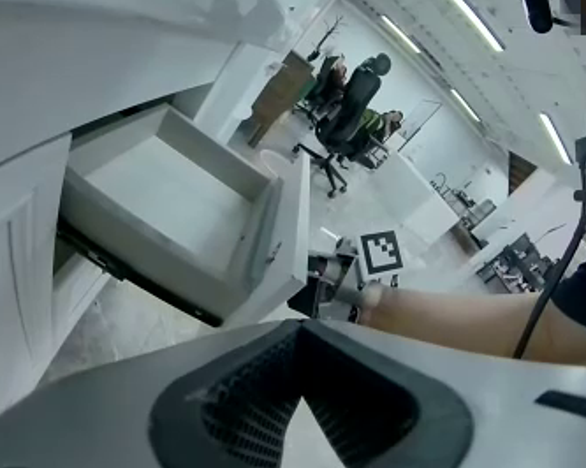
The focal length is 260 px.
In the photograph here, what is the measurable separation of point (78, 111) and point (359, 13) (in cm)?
634.2

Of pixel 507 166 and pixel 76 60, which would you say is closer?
pixel 76 60

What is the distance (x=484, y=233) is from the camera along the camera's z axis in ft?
18.942

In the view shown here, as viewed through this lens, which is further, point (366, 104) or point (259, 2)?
point (366, 104)

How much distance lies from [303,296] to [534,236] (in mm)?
7214

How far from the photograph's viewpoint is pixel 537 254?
473.7 cm

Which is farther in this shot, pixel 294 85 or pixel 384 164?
pixel 384 164

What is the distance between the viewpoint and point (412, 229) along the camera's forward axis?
3774mm

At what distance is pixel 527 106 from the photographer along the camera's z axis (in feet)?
11.928

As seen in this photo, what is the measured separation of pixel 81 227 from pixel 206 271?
130mm

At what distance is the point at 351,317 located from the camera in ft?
1.157

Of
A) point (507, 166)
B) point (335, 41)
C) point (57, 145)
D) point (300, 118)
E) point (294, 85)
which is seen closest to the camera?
point (57, 145)

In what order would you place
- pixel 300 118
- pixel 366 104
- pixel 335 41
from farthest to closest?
1. pixel 335 41
2. pixel 300 118
3. pixel 366 104

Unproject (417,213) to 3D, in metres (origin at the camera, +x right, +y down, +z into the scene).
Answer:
(1.808, -0.261, 3.612)

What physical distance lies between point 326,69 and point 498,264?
17.234ft

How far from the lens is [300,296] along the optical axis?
386 mm

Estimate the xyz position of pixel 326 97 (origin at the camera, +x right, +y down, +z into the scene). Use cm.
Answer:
(49.3, -200.8, 355.5)

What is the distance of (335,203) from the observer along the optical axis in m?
2.807

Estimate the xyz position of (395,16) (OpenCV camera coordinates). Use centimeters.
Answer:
(216.3, -451.7, 421.2)

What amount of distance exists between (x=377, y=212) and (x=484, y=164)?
4.237 m

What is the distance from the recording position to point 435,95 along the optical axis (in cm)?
493.1

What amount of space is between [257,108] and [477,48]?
4.274m

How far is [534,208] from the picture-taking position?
4.902 meters
